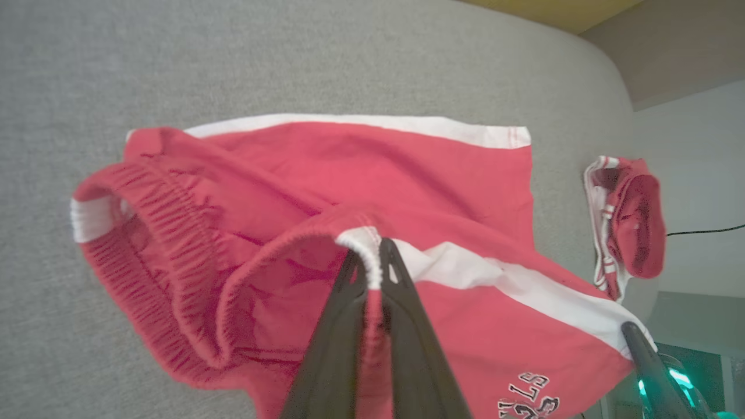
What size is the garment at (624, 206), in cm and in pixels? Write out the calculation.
Physical size ≈ 12.7 cm
Edges: (620, 158), (632, 276)
Apparent size = √((632 - 620)² + (276 - 158)²) = 119 px
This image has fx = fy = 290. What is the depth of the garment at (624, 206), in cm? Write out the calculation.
Depth = focal length · physical size / apparent size = 290 · 12.7 / 119 = 30.9 cm
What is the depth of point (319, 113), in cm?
16.6
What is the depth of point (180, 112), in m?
0.134
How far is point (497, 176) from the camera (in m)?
0.221
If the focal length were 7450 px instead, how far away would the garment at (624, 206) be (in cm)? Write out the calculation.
Depth = focal length · physical size / apparent size = 7450 · 12.7 / 119 = 795.1 cm
